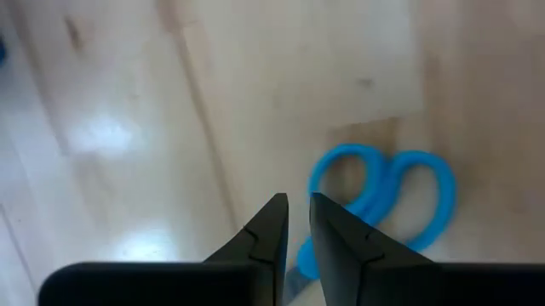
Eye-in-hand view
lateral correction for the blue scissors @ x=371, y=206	right
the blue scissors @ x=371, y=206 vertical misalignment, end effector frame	down 5 millimetres
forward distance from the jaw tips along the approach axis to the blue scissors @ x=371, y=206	7 millimetres
